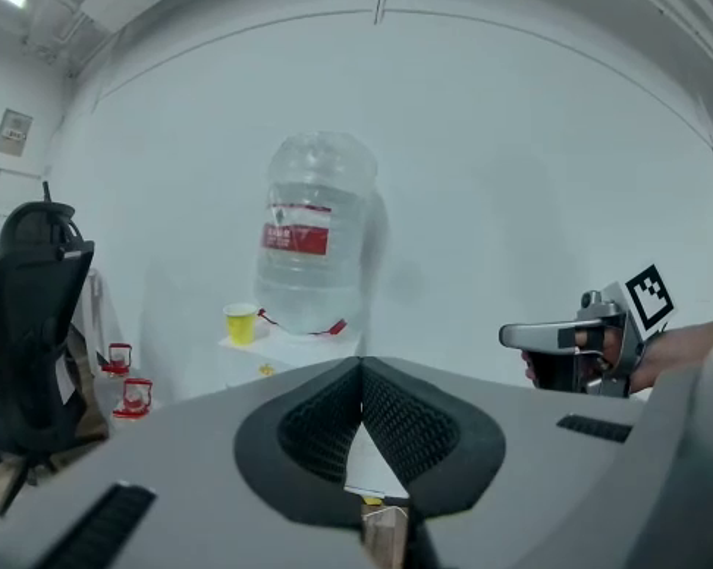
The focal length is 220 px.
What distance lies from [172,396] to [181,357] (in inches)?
11.70

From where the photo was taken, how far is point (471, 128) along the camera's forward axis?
562 millimetres

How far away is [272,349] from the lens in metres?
0.45

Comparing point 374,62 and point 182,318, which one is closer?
point 374,62

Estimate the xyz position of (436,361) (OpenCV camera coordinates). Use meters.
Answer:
(0.252, 0.250, 0.680)

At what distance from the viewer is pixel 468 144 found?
57.3 centimetres

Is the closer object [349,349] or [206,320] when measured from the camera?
[349,349]

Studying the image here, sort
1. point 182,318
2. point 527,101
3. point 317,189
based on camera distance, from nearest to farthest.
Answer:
point 317,189 → point 527,101 → point 182,318

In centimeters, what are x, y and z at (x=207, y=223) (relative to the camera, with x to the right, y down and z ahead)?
(-57.5, -22.0, 73.6)

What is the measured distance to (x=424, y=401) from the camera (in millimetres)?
72

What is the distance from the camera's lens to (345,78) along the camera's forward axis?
59.2 centimetres

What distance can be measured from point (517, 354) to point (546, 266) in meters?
0.30

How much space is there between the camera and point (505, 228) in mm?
594

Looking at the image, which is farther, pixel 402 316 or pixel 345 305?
pixel 402 316

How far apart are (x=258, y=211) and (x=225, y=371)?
0.51m

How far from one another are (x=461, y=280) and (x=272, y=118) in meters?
0.87

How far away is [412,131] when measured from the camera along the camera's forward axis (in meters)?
0.59

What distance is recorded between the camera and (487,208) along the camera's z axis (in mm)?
595

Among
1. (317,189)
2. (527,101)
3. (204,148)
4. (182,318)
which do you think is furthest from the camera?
(182,318)

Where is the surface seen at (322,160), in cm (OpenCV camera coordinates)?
(-7.4, -26.1, 42.0)

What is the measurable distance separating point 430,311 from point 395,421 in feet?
2.02

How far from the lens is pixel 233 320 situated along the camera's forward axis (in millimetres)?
432

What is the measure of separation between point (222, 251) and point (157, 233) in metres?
0.42
